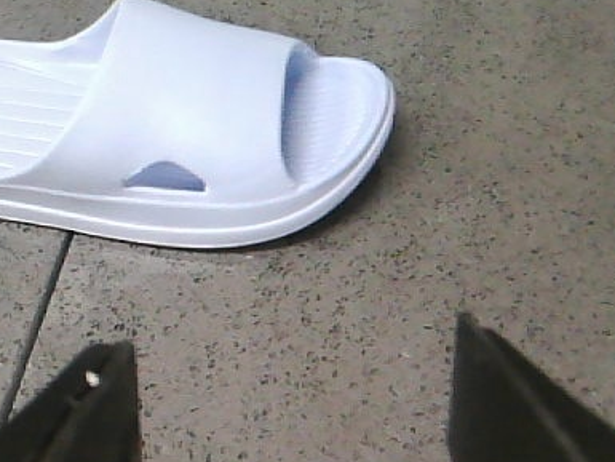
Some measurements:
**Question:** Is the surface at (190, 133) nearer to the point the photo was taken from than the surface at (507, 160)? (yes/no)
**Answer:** yes

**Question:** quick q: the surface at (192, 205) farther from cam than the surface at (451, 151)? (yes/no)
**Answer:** no

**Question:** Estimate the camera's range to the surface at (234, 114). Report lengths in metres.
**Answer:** 0.299 m

